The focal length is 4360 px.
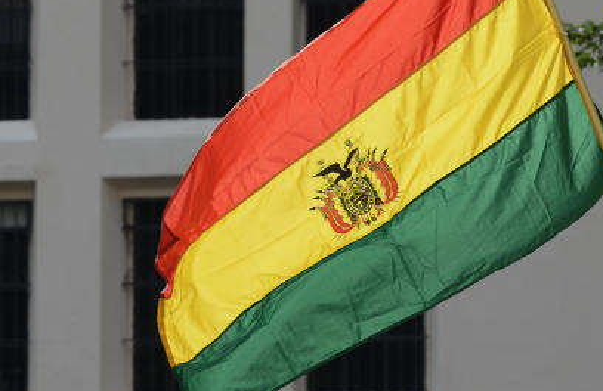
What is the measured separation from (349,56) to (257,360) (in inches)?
49.5

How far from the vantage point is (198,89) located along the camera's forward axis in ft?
121

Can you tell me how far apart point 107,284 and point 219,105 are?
5.90 ft

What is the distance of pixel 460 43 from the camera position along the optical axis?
52.6 feet

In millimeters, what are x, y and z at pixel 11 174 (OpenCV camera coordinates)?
(-2460, -174, 36906)

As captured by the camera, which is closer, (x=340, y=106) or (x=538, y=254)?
(x=340, y=106)

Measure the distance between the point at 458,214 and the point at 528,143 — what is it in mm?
351

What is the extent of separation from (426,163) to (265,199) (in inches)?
26.3

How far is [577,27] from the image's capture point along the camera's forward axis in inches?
1007

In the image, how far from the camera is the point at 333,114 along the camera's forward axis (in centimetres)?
1608

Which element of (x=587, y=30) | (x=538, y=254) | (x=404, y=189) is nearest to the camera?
(x=404, y=189)

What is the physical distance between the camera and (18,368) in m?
37.1

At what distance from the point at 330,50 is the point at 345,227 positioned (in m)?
0.77

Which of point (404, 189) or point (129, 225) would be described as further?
point (129, 225)

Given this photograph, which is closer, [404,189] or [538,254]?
[404,189]

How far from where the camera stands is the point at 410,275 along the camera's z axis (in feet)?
50.9

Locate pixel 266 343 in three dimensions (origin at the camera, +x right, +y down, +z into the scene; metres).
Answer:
(-0.12, 0.53, 15.66)

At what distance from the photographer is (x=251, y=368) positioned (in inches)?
618

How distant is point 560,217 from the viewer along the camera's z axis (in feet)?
49.9

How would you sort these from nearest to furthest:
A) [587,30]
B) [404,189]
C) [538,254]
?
[404,189], [587,30], [538,254]

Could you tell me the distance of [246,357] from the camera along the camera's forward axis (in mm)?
15715

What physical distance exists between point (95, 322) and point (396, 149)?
20.6 metres

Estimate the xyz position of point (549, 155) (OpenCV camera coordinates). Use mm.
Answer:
(870, -141, 15374)
